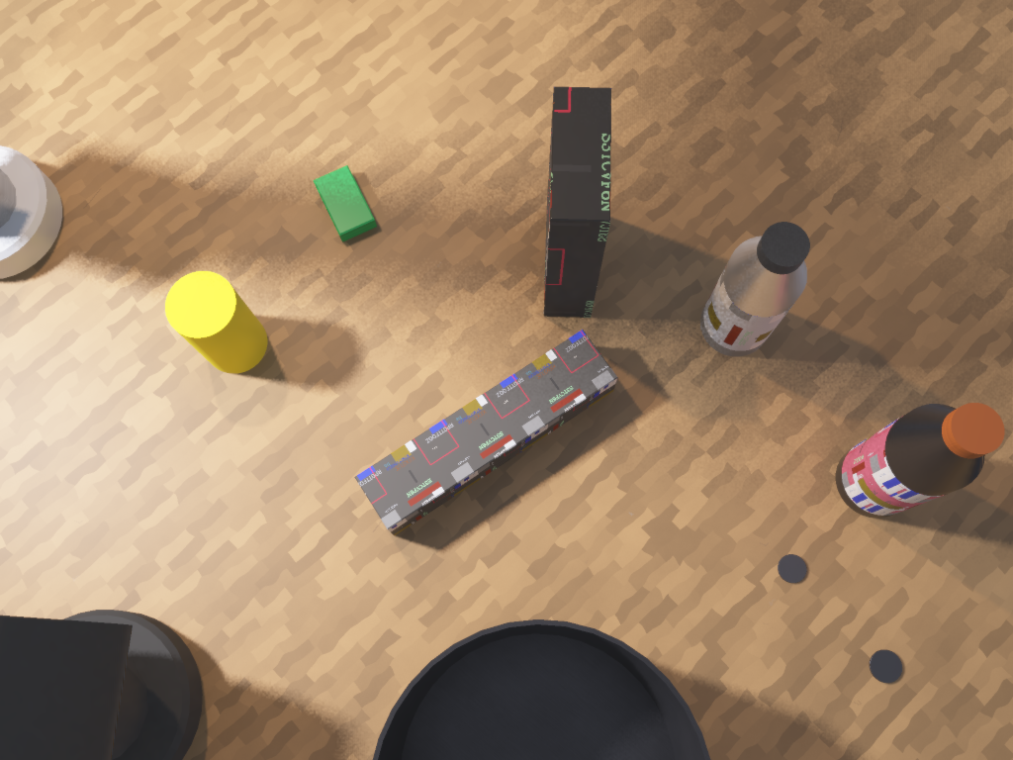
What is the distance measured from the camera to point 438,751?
68.0 cm

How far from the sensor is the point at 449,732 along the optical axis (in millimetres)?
683

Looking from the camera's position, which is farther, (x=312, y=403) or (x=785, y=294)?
(x=312, y=403)

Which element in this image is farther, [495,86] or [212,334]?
[495,86]

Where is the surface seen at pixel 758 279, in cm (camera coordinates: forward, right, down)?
(63.8, 16.1, -6.4)

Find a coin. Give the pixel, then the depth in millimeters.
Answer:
[791,568], 712 millimeters

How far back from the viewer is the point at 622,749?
2.228 feet

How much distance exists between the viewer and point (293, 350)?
0.76 m

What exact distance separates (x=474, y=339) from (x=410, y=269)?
0.08m

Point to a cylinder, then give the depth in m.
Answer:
[216,322], 0.676 m

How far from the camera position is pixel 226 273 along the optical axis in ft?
2.56

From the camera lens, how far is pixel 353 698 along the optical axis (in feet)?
2.28

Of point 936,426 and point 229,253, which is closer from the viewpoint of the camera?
point 936,426

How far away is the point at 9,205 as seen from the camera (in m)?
0.75

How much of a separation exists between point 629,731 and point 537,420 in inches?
8.77

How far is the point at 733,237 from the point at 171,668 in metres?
0.52

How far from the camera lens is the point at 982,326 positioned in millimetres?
760

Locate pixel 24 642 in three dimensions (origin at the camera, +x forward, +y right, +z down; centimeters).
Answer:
(27.1, -13.2, 7.2)
